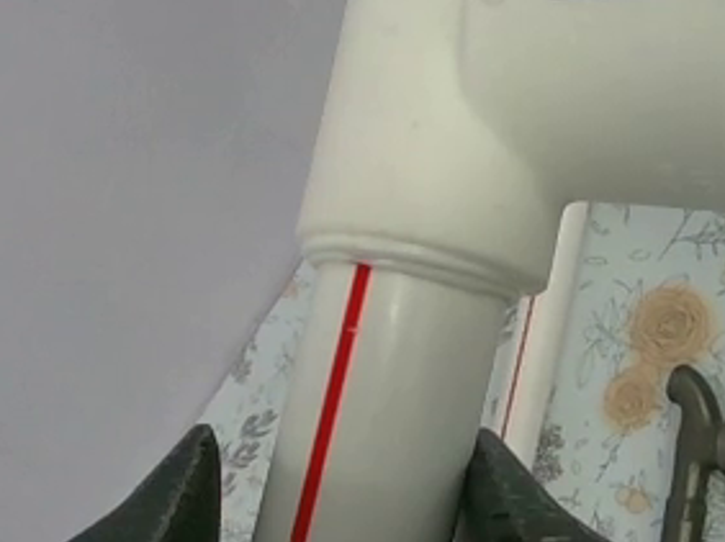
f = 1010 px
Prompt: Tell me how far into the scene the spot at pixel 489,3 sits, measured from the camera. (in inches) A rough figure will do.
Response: It's roughly 5 in from the lens.

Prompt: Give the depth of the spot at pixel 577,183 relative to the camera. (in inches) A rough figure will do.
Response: 5 in, roughly.

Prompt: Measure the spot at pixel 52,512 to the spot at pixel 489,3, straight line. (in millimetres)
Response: 613 mm or so.

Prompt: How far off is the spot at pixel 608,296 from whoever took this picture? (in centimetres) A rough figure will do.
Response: 53 cm, roughly.

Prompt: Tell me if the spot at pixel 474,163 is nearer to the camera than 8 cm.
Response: no

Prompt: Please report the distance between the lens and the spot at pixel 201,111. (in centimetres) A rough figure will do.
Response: 58 cm or so.

